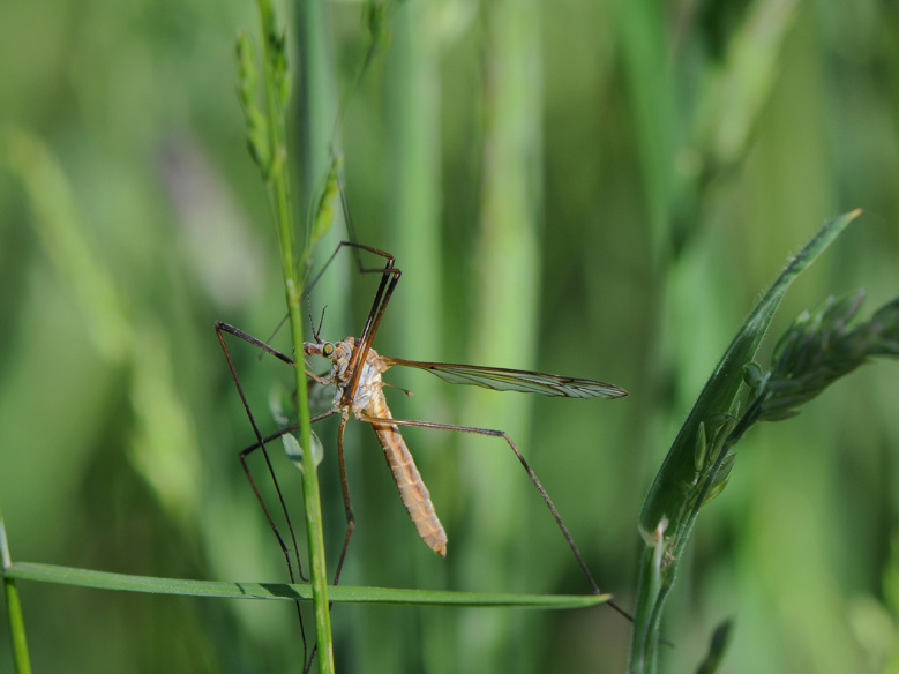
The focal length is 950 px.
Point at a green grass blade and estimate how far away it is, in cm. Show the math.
Pixel: (291, 591)
Edges: (5, 573), (605, 600)
Size in the image = √((605 - 5)² + (600 - 573)²) = 601 px
True size ≈ 4.4 cm
Distance from the camera = focal length × true size / size in the image = 950 × 4.4 / 601 = 7.0 cm
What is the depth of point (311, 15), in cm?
9.4
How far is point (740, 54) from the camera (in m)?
0.107
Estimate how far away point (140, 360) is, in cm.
11.0
